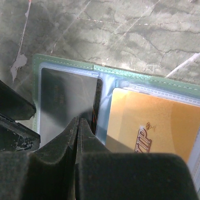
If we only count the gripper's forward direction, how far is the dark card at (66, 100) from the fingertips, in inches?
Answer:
0.8
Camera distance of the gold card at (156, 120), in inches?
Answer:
4.6
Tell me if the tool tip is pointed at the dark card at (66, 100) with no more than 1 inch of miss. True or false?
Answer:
true
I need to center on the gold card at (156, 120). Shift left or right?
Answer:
right
